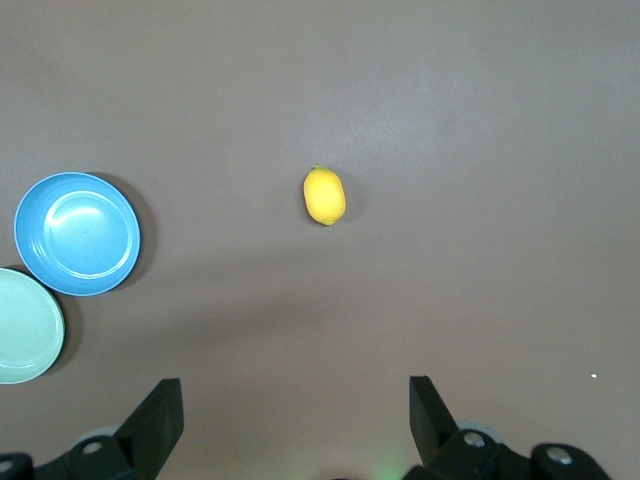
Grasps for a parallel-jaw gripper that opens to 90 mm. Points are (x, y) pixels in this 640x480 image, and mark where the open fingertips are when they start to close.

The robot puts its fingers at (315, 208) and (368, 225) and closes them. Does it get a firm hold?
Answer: No

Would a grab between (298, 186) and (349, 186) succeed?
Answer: Yes

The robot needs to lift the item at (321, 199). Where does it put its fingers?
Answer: [[299, 201], [349, 191]]

